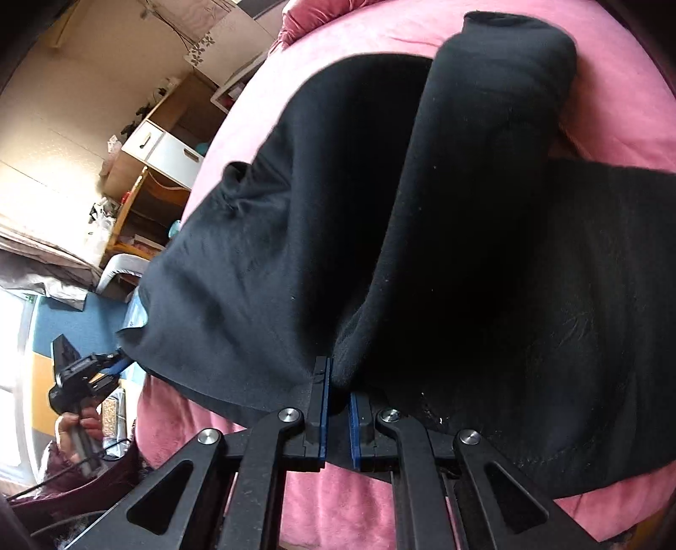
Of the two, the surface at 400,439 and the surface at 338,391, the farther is the surface at 338,391.
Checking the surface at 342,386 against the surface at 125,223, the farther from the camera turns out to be the surface at 125,223.
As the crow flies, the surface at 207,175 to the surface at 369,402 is 397 millimeters.
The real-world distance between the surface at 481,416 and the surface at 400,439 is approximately 77 millimeters.
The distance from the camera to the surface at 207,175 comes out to 339 millimeters.
